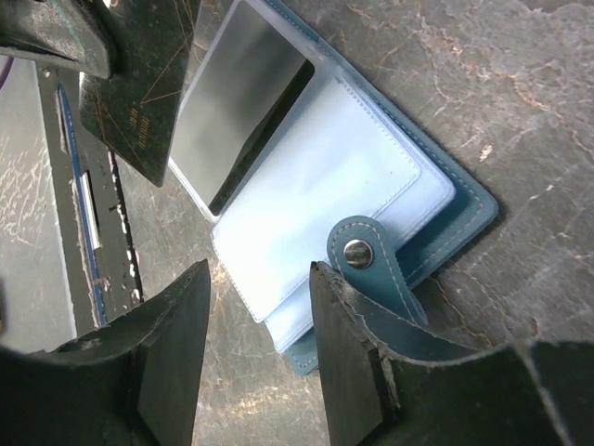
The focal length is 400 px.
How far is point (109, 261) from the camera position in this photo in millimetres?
299

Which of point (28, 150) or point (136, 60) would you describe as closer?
point (136, 60)

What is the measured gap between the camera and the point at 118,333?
7.9 centimetres

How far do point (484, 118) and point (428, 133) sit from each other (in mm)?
18

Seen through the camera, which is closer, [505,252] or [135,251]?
[505,252]

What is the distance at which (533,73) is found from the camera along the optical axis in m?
0.122

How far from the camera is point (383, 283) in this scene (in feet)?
0.432

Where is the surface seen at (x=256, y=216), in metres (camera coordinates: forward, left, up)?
(0.176, 0.018, 0.003)

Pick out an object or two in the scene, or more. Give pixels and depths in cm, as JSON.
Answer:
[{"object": "dark credit card", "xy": [141, 102], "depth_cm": 15.0}]

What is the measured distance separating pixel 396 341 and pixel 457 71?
0.099m

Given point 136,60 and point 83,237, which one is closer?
point 136,60

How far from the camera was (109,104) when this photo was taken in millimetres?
160

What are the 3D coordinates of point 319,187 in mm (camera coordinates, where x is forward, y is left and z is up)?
(155, -8, 14)

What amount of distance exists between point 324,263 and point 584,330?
7.5cm

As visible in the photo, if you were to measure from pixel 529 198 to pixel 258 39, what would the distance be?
12.0 centimetres

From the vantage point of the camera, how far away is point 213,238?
19.2cm

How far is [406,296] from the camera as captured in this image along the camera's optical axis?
13.1cm

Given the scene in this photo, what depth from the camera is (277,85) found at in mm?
166
